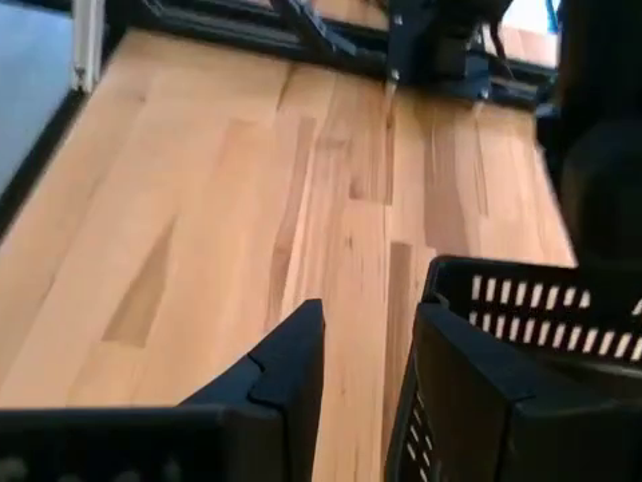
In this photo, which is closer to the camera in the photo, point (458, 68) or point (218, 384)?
point (218, 384)

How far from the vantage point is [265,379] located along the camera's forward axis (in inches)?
2.57

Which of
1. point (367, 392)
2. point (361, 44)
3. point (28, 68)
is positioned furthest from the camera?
point (361, 44)

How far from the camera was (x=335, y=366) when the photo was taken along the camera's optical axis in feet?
1.103

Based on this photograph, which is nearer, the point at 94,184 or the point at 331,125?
the point at 94,184

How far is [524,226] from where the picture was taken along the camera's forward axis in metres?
0.437

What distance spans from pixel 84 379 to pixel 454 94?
46.4cm

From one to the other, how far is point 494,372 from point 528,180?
460 millimetres

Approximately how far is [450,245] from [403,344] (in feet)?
0.370

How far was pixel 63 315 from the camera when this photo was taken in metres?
0.326

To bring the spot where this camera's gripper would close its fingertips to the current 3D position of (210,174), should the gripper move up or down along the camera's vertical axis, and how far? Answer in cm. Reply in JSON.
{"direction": "up", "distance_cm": 8.1}

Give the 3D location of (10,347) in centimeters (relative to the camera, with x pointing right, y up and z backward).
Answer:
(-22.0, -7.5, -30.9)

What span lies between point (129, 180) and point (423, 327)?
0.369 meters

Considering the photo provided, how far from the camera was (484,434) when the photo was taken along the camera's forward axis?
0.068 m

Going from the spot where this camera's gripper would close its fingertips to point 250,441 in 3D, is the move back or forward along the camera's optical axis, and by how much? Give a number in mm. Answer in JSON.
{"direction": "back", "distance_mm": 68}

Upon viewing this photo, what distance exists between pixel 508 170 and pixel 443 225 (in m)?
0.120

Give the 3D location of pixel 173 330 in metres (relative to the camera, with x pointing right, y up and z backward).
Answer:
(-0.112, -0.068, -0.333)

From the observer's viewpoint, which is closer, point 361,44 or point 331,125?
point 331,125

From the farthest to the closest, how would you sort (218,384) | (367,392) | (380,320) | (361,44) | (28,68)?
(361,44) > (28,68) > (380,320) > (367,392) > (218,384)

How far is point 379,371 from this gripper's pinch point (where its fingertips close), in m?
0.247

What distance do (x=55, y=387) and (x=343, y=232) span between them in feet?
0.827

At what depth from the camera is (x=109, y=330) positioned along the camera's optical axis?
12.83 inches

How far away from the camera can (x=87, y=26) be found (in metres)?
0.439

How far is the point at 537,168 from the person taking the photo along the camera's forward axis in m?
0.484

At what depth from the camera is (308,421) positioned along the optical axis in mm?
77

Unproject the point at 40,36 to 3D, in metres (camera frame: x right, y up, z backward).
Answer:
(-0.307, 0.224, -0.479)

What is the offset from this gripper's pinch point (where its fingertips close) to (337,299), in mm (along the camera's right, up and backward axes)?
(2, -30, -257)
